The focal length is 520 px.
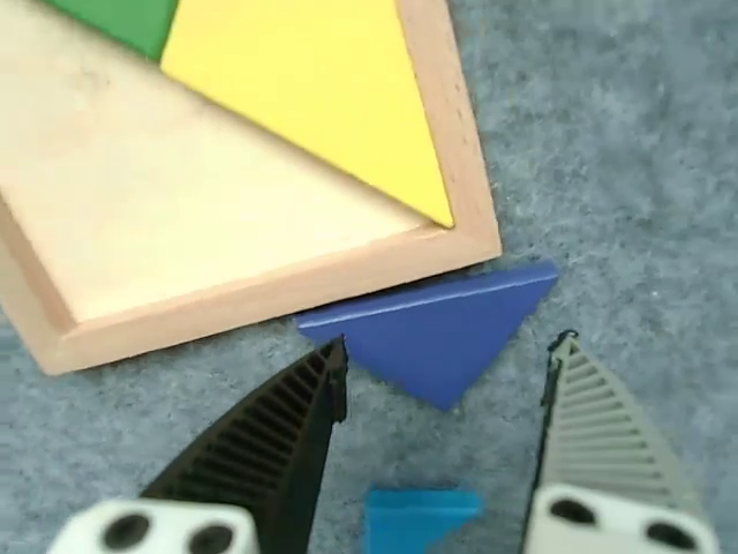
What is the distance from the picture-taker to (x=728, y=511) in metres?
0.16

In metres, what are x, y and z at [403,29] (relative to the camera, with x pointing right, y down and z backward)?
(0.007, -0.048, -0.101)

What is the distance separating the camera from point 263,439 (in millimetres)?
95

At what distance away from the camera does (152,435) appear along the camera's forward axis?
15.3cm

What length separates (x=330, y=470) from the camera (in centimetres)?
15.6

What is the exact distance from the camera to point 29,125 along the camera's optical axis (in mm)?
116

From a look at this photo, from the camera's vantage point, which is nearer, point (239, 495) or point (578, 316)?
point (239, 495)

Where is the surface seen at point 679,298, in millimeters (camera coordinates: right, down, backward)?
(79, 5, -132)

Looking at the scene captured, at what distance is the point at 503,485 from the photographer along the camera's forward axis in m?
0.16

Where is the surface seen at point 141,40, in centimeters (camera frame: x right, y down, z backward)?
(-4.5, -4.7, -10.3)

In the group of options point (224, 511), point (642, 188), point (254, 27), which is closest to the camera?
point (224, 511)

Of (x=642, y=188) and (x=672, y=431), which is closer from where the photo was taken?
(x=642, y=188)

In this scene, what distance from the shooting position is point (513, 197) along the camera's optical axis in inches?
4.87

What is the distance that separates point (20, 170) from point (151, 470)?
0.09m

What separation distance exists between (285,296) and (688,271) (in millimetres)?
100

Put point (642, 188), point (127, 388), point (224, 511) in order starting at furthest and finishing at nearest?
point (127, 388) > point (642, 188) > point (224, 511)

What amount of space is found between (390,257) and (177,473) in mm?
64

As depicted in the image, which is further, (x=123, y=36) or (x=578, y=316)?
(x=578, y=316)

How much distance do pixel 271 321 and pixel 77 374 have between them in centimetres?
5.7

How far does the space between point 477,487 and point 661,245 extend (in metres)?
0.09

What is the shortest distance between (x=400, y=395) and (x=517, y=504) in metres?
0.05

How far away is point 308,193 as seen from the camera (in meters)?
0.12

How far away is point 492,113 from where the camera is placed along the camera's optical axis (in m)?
0.12
